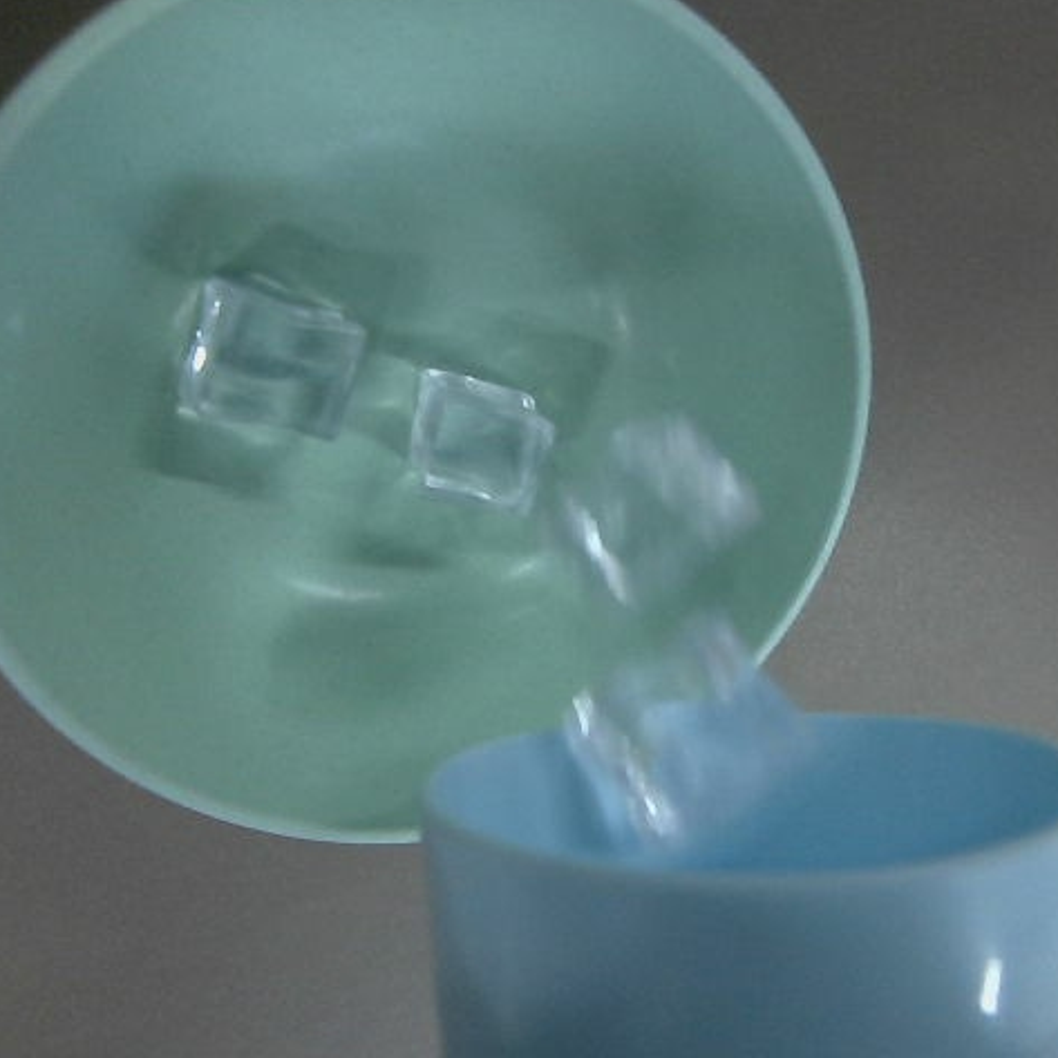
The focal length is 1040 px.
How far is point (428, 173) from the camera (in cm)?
18.8
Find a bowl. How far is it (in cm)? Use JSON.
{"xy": [551, 186], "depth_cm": 19.4}
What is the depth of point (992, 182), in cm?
22.5
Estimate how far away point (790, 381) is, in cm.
20.9
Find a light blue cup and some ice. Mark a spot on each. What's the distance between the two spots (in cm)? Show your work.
Light blue cup: pixel (902, 911), depth ~ 14.0 cm
Ice: pixel (271, 359), depth ~ 18.9 cm
Offset across the image ~ 13.2 cm
Depth offset = 18.9 - 14.0 = 4.9 cm
Straight-line distance = sqrt(offset across the image**2 + depth offset**2) = sqrt(13.2**2 + 4.9**2) = 14.1 cm
